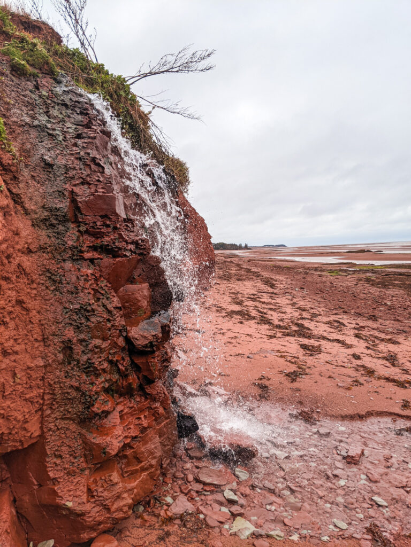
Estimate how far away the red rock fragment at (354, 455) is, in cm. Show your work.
Endpoints: (346, 455), (363, 455)
Physical span: about 22.3 cm
Span in pixels = 363 - 346 = 17 px
Focal length: about 290 px
Distance = focal length * physical span / span in pixels = 290 * 22.3 / 17 = 380.4 cm
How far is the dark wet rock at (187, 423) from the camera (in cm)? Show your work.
Endpoints: (181, 412), (181, 438)
Physical span: about 34.0 cm
Span in pixels = 438 - 412 = 26 px
Distance = focal length * physical span / span in pixels = 290 * 34.0 / 26 = 379.2 cm
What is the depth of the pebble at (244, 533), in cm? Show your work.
Endpoints: (235, 532), (252, 532)
Physical span: about 15.1 cm
Span in pixels = 252 - 235 = 17 px
Distance = focal length * physical span / span in pixels = 290 * 15.1 / 17 = 257.6 cm
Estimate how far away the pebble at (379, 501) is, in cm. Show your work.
Endpoints: (371, 496), (387, 506)
Physical span: about 20.2 cm
Span in pixels = sqrt((387 - 371)^2 + (506 - 496)^2) = 19 px
Distance = focal length * physical span / span in pixels = 290 * 20.2 / 19 = 308.3 cm
